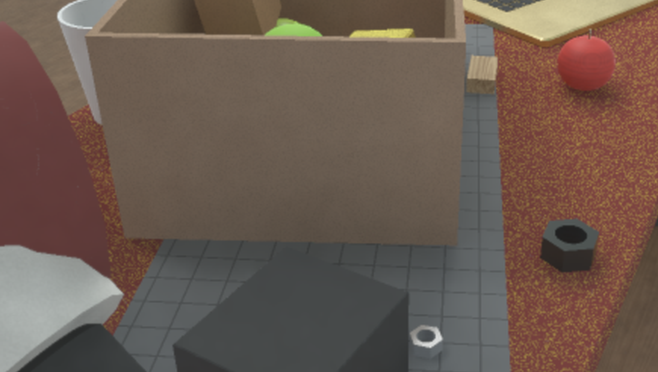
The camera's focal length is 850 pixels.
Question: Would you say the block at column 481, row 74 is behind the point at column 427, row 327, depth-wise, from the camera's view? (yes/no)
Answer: yes

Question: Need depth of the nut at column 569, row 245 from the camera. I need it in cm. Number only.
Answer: 61.8

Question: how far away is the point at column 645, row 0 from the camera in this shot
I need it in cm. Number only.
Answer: 105.4

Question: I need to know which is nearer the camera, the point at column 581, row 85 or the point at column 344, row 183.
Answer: point at column 344, row 183

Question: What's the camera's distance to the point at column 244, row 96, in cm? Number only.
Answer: 60.6

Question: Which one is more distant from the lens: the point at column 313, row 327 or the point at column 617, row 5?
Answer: point at column 617, row 5

